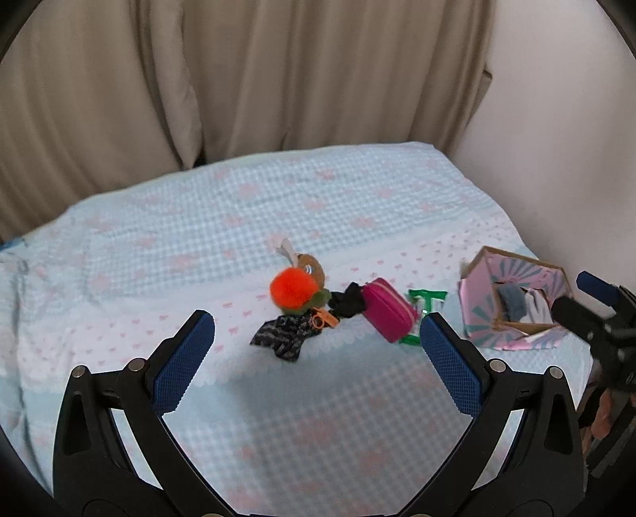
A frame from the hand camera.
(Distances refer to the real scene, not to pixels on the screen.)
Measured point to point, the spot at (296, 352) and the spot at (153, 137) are 63cm apart.
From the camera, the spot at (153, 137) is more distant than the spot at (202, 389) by 22cm.
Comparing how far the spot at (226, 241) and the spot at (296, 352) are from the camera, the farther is the spot at (226, 241).
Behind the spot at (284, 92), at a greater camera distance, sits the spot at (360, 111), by 11cm.
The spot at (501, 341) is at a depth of 34cm.
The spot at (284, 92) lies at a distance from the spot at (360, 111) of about 27cm.
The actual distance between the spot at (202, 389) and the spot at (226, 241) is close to 28cm.
